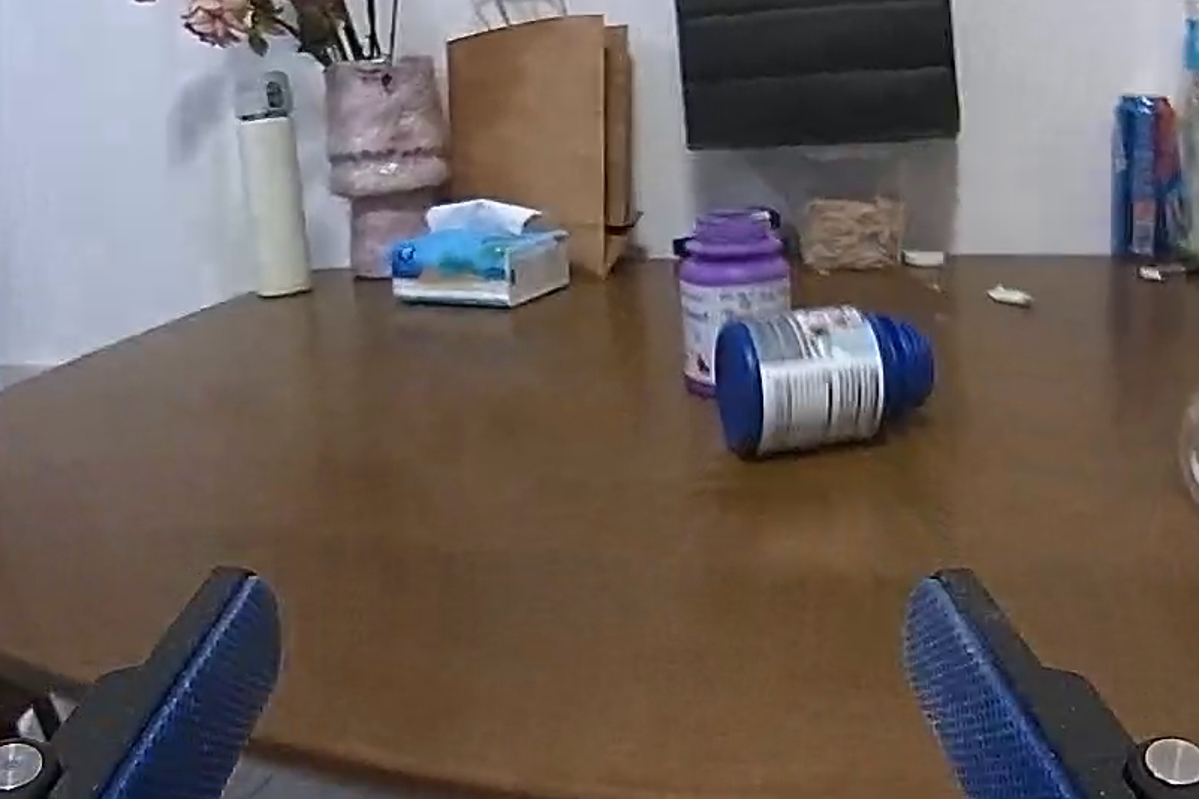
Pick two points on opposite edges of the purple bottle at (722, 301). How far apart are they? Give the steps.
Real size ≈ 6.1 cm
Endpoints: (681, 304), (790, 297)
Apparent size = √((790 - 681)² + (304 - 297)²) = 109 px
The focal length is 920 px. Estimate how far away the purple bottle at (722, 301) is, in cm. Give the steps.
Distance from the camera = focal length · real size / apparent size = 920 · 6.1 / 109 = 51.5 cm
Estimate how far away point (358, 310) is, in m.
0.84
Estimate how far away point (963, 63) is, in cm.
86.0
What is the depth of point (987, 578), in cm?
29.6
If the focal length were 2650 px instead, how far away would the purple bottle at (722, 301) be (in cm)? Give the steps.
Distance from the camera = focal length · real size / apparent size = 2650 · 6.1 / 109 = 148.3 cm
